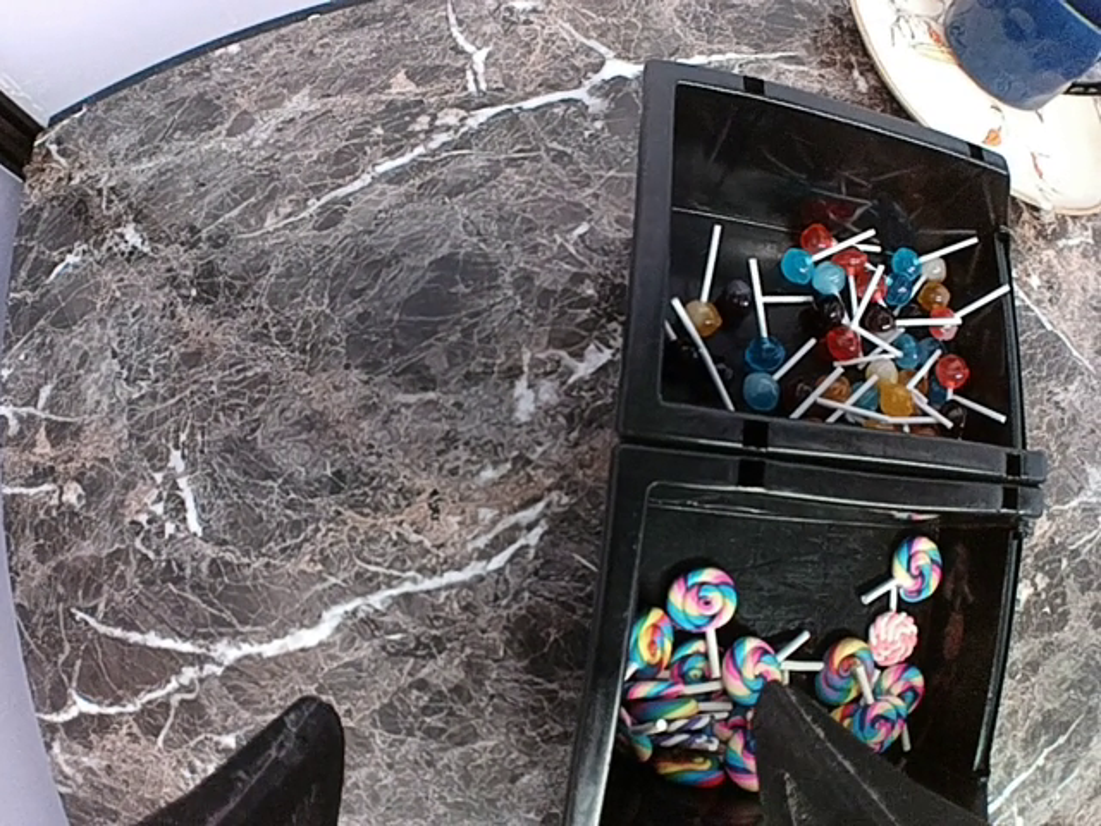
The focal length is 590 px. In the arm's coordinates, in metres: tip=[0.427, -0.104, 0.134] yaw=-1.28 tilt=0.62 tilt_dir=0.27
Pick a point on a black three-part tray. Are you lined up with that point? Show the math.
Black three-part tray: pixel (769, 164)
Spot straight below the gripper: (544, 626)
Error right in the picture ≈ 0.085 m
Error up in the picture ≈ 0.160 m
Picture right, in the arm's axes = (cos(yaw), sin(yaw)) = (cos(-1.28), sin(-1.28)) = (0.287, -0.958)
Picture up, in the arm's axes = (-sin(yaw), cos(yaw)) = (0.958, 0.287)
Move = error right × picture right + error up × picture up = 0.085 × (0.287, -0.958) + 0.160 × (0.958, 0.287) = (0.178, -0.036) m
Goal = tip + move = (0.427, -0.104) + (0.178, -0.036) = (0.605, -0.140) m
Distance to move = √(0.178² + (-0.036)²) = 0.182 m
Lined up (within 0.02 m)? 0.182 ≥ 0.02, so no
